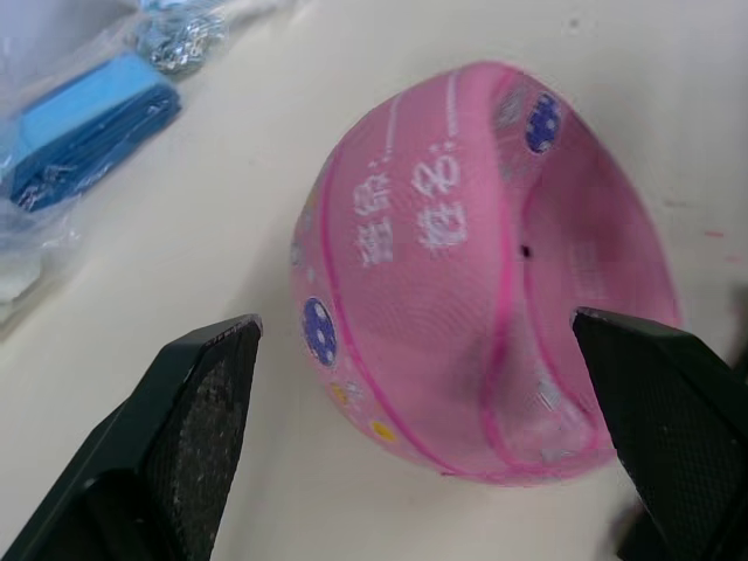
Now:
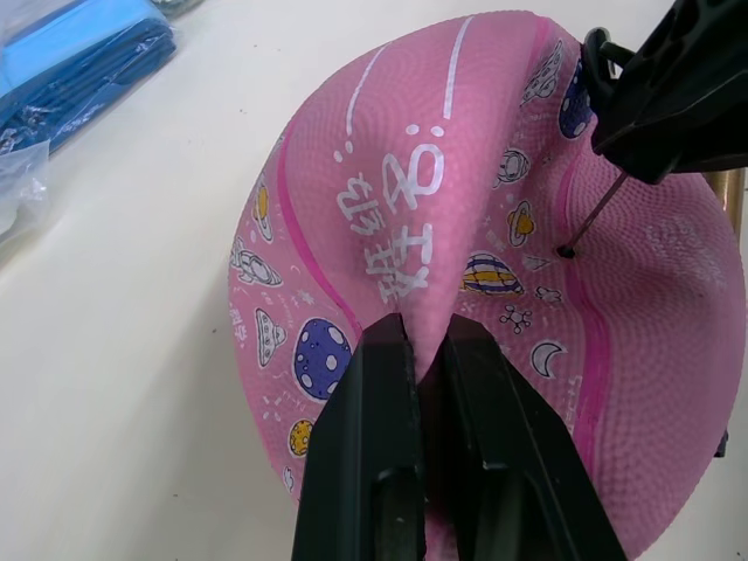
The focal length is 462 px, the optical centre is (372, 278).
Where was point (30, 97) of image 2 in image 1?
[51, 157]
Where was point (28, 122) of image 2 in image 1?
[49, 180]
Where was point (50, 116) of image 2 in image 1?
[69, 173]
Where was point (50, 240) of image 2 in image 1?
[75, 286]
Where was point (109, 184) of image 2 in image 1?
[128, 232]
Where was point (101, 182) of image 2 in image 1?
[120, 231]
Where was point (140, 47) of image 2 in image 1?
[151, 109]
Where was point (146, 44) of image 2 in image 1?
[157, 107]
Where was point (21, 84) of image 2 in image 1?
[44, 146]
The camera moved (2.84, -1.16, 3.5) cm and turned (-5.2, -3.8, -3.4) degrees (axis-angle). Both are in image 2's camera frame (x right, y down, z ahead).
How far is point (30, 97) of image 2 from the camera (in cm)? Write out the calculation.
In image 1: (51, 157)
Lens distortion: small
Corrected for the turn = (51, 157) rotated by (5.2, 3.8, 3.4) degrees = (95, 99)
Parallax in x = 95 − 30 = 65 px
Pixels from centre = 95 − 372 = -277 px
Depth = (focal length × move right − pixels from centre × move ahead) / parallax = (462 × 2.84 − (-277) × 3.5) / 65 = (1312.08 − (-969.5)) / 65 = 2281.58 / 65 = 35.1 cm
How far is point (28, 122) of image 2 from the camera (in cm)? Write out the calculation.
In image 1: (49, 180)
Lens distortion: small
Corrected for the turn = (49, 180) rotated by (5.2, 3.8, 3.4) degrees = (93, 122)
Parallax in x = 93 − 28 = 65 px
Pixels from centre = 93 − 372 = -279 px
Depth = (focal length × move right − pixels from centre × move ahead) / parallax = (462 × 2.84 − (-279) × 3.5) / 65 = (1312.08 − (-976.5)) / 65 = 2288.58 / 65 = 35.2 cm
